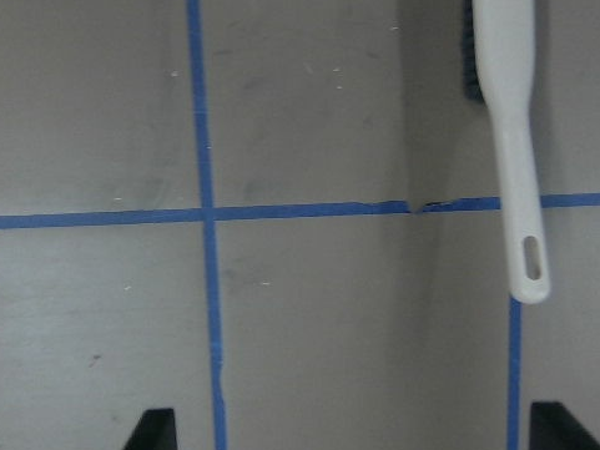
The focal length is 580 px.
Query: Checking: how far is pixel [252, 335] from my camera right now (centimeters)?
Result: 45.7 centimeters
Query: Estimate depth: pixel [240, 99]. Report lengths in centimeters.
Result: 42.8 centimeters
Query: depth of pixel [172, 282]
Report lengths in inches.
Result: 17.6 inches
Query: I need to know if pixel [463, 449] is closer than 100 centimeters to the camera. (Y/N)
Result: Y
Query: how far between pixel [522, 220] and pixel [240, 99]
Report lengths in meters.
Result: 0.216 meters
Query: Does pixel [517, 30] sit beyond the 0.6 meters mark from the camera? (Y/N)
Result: N
